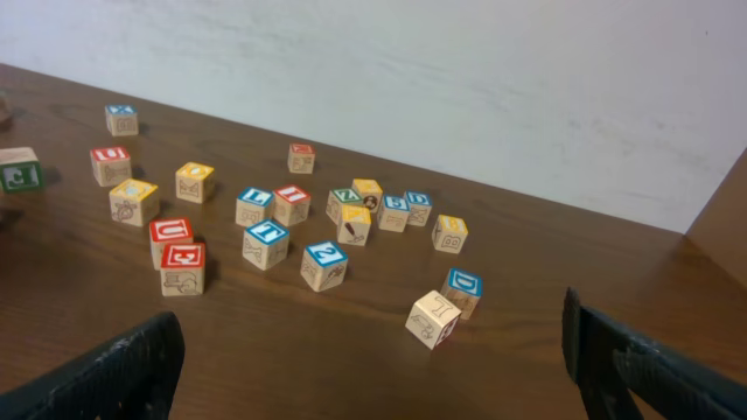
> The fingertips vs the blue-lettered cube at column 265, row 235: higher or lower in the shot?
Lower.
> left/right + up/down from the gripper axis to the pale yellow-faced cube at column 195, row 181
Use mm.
left by 183 and down by 66
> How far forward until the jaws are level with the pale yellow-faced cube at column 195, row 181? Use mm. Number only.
295
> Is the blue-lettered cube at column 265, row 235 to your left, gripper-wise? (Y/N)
Y.
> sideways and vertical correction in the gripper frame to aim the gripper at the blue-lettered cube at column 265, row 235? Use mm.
left by 94 and down by 91
